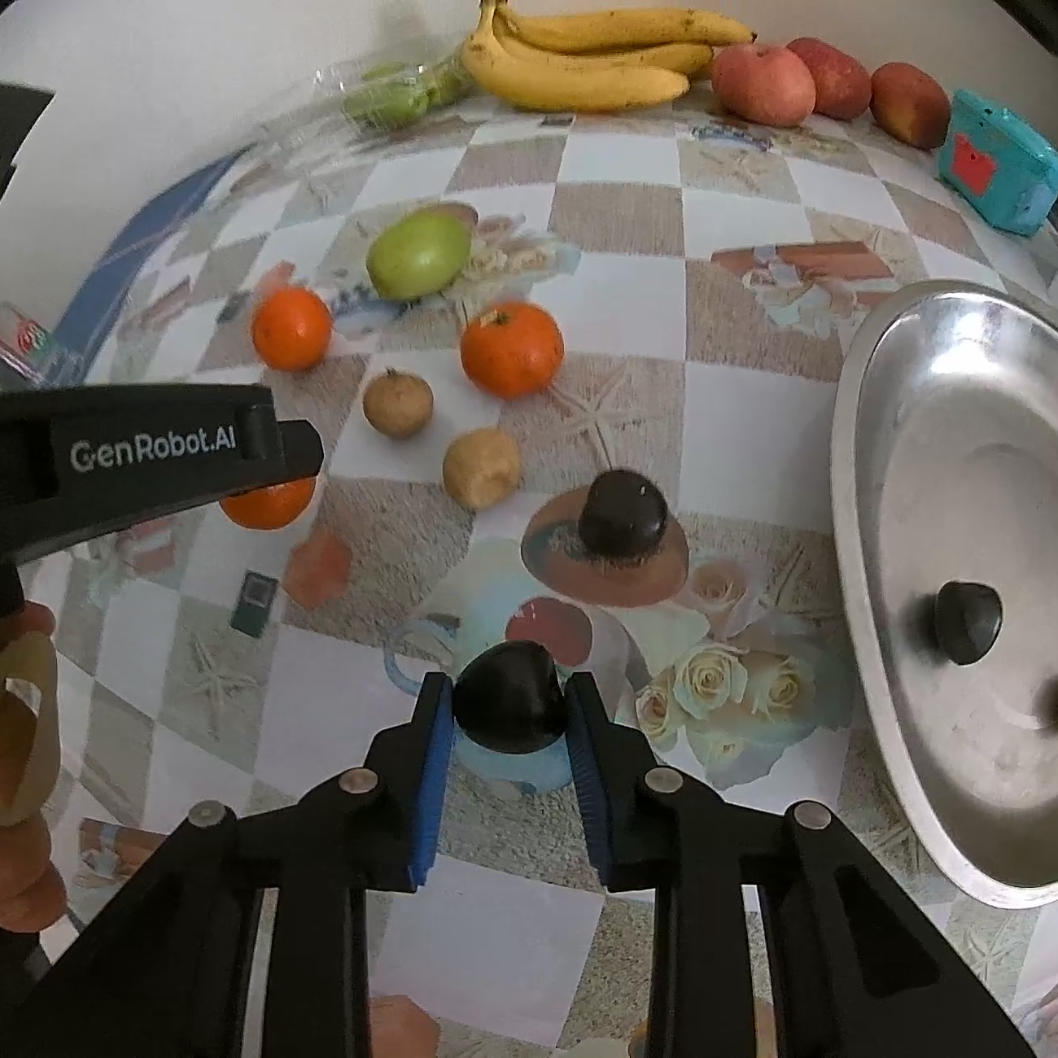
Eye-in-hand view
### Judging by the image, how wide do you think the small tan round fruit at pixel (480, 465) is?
2.6 centimeters

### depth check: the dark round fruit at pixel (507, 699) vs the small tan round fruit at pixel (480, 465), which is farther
The small tan round fruit

